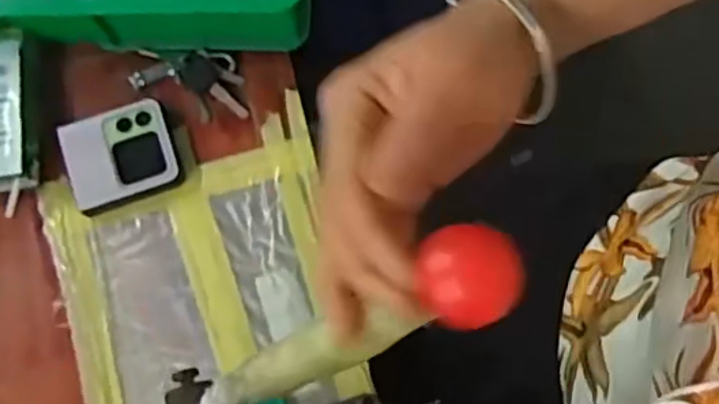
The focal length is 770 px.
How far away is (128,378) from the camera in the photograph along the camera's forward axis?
0.61m

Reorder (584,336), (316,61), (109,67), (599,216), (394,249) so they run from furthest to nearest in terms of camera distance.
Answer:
(316,61) > (599,216) > (109,67) > (584,336) > (394,249)

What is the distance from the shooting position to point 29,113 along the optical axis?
2.182ft

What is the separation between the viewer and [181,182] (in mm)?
654

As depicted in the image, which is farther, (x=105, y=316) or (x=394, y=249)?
(x=105, y=316)

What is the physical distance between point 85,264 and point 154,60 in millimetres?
188

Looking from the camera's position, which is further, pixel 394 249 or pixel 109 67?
pixel 109 67

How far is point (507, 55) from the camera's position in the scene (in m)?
0.29

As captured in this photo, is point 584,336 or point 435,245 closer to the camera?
point 435,245

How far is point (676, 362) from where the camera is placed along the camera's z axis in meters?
0.32

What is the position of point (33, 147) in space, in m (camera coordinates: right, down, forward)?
(-0.275, -0.046, 0.659)

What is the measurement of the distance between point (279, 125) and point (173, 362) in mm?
216

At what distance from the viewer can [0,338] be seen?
0.63 metres

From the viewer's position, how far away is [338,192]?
10.99 inches

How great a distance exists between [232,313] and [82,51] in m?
0.27

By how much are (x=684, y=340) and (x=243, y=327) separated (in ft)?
1.24

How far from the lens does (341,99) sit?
0.934 feet

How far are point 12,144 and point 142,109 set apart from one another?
108mm

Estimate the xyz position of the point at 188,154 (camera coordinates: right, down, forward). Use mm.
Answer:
(-147, -41, 667)

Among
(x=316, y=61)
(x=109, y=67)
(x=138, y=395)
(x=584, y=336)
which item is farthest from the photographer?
(x=316, y=61)

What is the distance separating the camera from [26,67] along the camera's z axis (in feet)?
2.22

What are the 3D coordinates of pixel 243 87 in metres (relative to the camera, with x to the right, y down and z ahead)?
(-0.101, -0.099, 0.677)

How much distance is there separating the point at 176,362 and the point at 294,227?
0.470 ft
